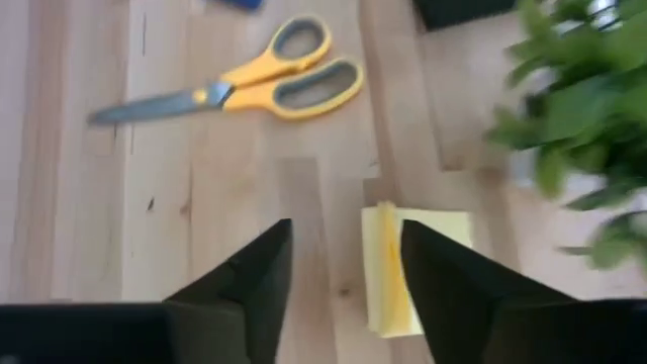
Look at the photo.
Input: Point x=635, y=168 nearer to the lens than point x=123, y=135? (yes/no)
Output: Yes.
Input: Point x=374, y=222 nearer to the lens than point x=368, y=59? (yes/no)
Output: Yes.
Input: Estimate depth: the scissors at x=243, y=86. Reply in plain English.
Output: From the lens, the scissors at x=243, y=86 are about 23.7 cm away.
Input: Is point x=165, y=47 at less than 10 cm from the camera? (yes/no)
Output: No.
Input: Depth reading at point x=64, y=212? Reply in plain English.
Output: The range from the camera to point x=64, y=212 is 21.7 cm.
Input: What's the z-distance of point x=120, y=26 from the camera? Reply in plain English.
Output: The distance from the camera to point x=120, y=26 comes out to 25.0 cm.
